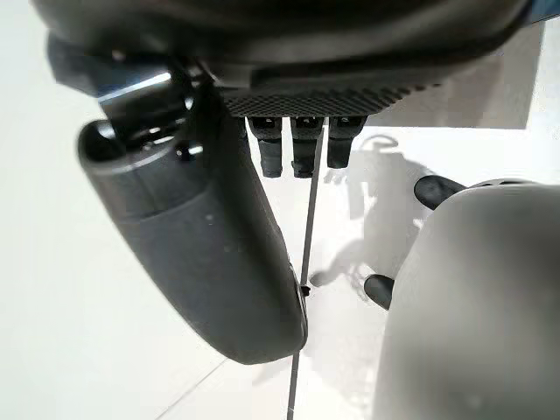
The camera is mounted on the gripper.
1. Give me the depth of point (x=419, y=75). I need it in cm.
About 6.0 cm.
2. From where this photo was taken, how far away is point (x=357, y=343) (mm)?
It's roughly 624 mm from the lens.
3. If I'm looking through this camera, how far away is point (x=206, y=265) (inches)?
2.5 in.
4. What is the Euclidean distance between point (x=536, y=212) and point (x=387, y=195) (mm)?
It comes to 513 mm.
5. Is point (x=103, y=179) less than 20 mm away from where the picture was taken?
Nope.
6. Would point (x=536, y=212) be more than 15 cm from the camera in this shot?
Nope.
